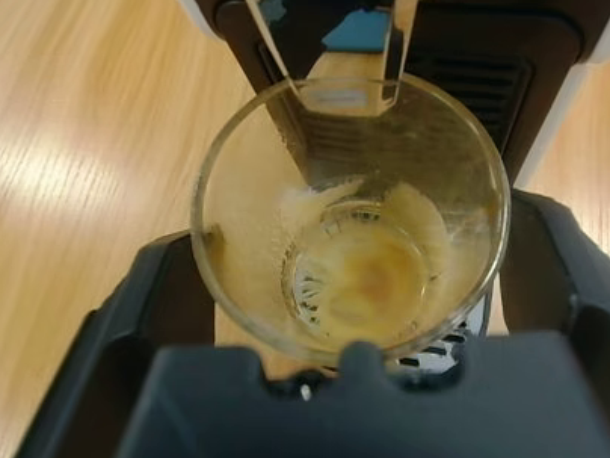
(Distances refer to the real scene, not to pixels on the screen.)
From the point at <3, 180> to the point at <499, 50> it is 27.5 cm.
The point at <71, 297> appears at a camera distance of 23.7 cm.
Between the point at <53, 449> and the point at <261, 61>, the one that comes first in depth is the point at <53, 449>.
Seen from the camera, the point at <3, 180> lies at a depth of 27.2 cm.
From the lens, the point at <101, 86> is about 28.1 cm away.
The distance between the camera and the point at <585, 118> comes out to 20.8 cm.
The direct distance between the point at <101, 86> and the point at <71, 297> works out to 12.5 cm.
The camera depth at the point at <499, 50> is 9.6 cm.
